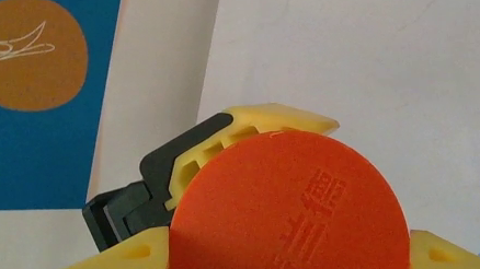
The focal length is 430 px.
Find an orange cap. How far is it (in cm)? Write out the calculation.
Position in the image: (289, 240)
Edges: (170, 248), (408, 248)
Apparent span = 408 - 170 = 238 px
Physical span ~ 4.6 cm
Distance = focal length * physical span / apparent span = 430 * 4.6 / 238 = 8.3 cm
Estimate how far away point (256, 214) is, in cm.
8.4
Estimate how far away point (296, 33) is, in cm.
51.6
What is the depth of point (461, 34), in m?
0.348
